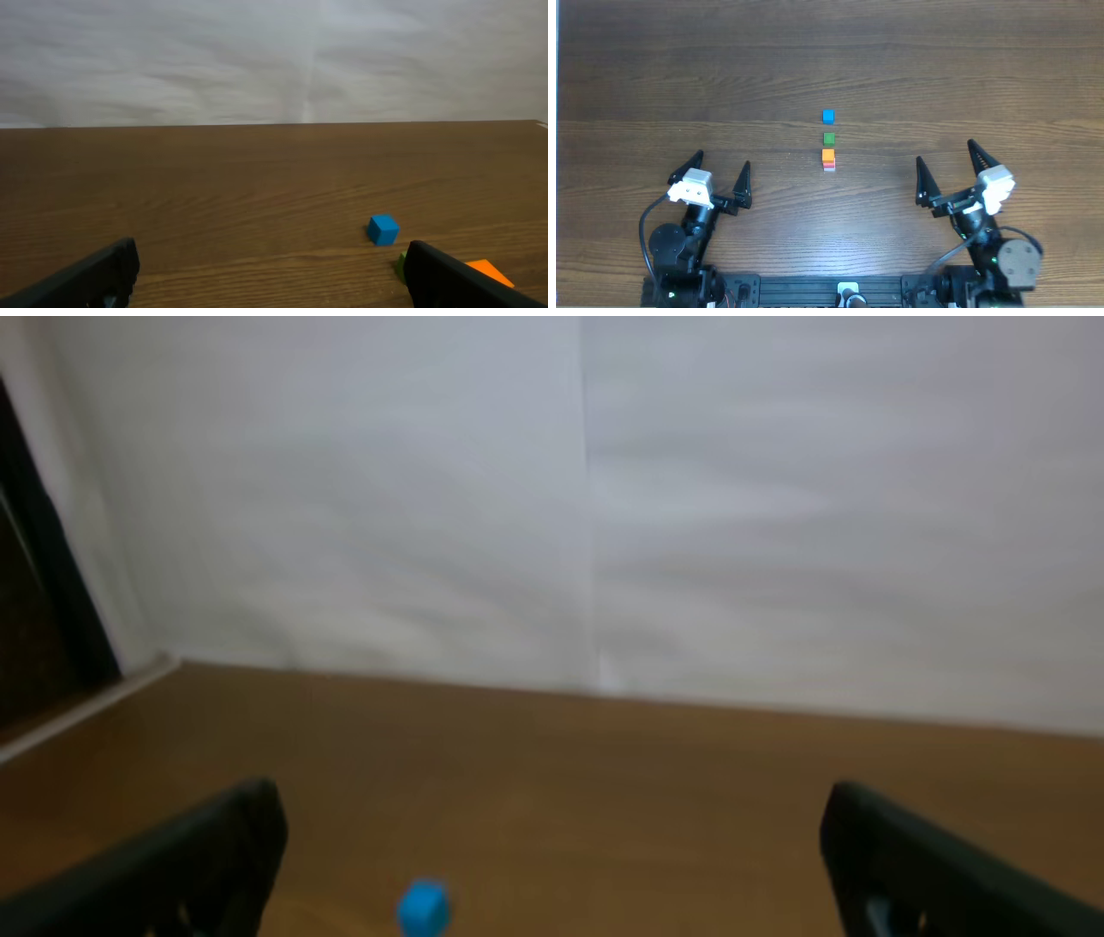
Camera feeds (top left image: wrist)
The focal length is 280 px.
Estimate the camera's range to the blue cube near 382,228.

33.9 cm

For alignment with the blue cube near 382,228, would you move the gripper left or right?

Right

